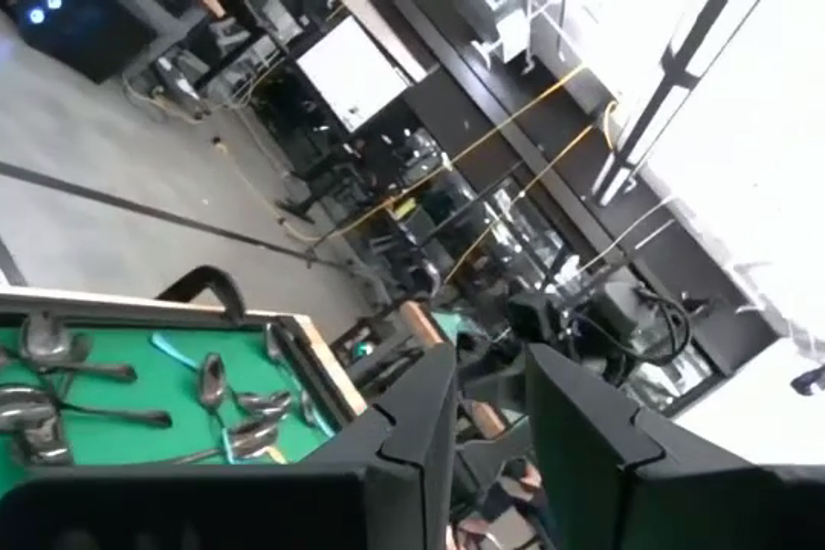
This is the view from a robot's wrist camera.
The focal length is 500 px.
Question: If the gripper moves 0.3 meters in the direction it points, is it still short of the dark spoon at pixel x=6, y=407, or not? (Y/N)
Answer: N

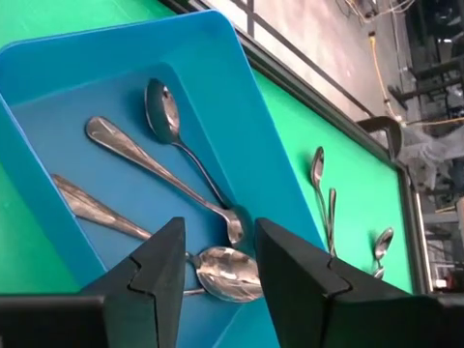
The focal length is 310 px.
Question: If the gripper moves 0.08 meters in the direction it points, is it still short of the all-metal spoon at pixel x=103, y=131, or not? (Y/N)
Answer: Y

